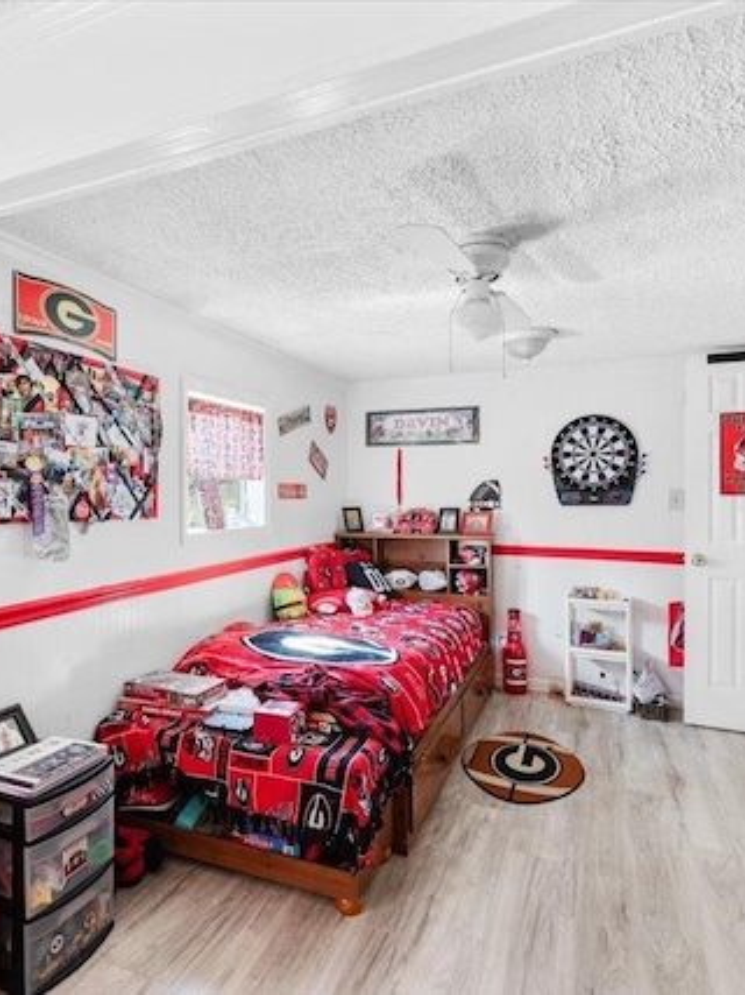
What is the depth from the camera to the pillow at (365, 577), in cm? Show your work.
Edge pixels: (345, 572), (389, 583)
Physical size across the view ≈ 33.3 cm
Size in pixels = √((389 − 345)² + (583 − 572)²) = 45 px
Focal length ≈ 620 px
Depth = focal length × physical size / size in pixels = 620 × 33.3 / 45 = 458.8 cm
